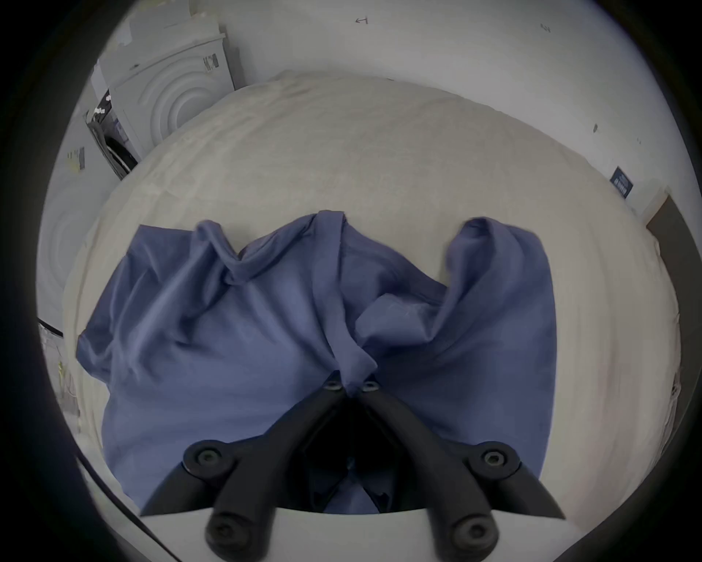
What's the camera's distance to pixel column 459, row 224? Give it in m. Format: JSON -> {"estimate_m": 0.149}
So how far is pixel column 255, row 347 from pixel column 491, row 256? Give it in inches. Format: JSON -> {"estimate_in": 6.5}
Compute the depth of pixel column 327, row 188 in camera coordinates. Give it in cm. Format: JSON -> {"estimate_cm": 16.7}
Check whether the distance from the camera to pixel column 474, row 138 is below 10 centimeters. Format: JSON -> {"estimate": false}
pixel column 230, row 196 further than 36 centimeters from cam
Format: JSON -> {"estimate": false}
